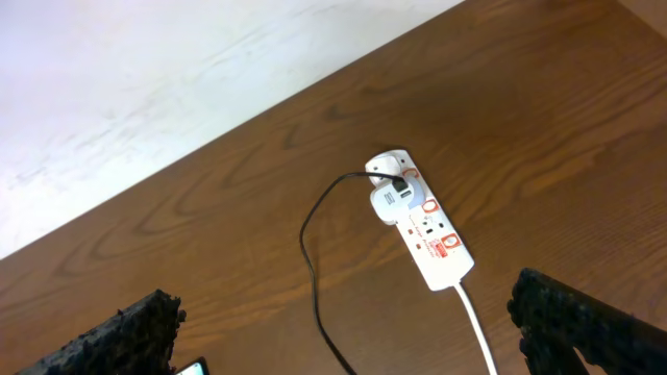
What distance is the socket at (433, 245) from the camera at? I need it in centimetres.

about 44.1 cm

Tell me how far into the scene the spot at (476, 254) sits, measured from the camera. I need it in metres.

about 0.445 m

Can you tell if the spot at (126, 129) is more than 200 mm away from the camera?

yes

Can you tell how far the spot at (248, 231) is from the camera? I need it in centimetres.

about 56.6 cm

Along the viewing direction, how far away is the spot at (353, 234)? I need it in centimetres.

about 50.7 cm

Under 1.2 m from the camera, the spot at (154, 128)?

yes

